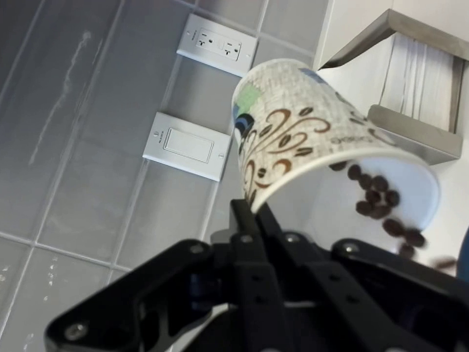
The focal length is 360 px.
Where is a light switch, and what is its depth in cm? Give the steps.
Location: (186, 144)
Edge pixels: (166, 137), (210, 152)
Apparent size = sqrt((210 - 166)**2 + (152 - 137)**2) = 46 px
Real size ~ 6.7 cm
Distance from the camera = focal length * real size / apparent size = 360 * 6.7 / 46 = 52.4 cm
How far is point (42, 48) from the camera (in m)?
0.528
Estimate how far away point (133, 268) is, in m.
0.489
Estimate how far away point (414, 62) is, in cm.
41.0
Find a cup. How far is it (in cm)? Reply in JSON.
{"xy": [304, 132], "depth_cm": 15.2}
